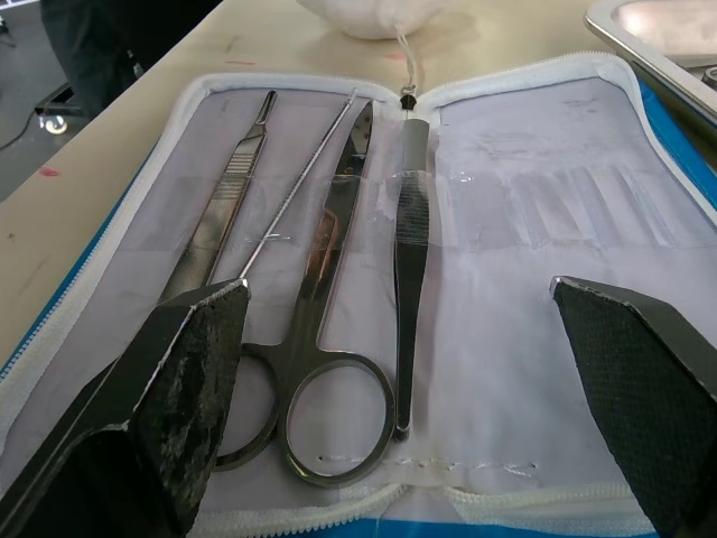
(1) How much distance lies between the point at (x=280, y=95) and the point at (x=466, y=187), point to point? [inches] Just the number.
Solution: 3.4
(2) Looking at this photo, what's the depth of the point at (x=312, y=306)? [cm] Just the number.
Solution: 10.5
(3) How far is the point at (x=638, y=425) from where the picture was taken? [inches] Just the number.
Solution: 2.7
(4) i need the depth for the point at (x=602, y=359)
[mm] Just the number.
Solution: 78
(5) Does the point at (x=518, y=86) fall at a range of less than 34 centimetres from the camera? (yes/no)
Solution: yes
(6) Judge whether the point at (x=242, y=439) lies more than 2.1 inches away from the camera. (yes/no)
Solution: yes
